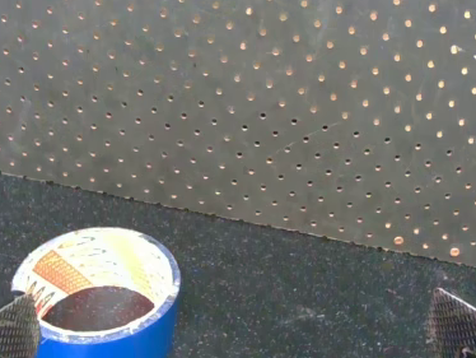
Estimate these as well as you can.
Would the part of the pegboard located at (372, 96) be in the half of this photo touching the neighbouring image if the neighbour went on the right?
Answer:
Yes
Pushing the pegboard located at (372, 96) rightward: does that bring it nearer the image centre?
Answer:
No
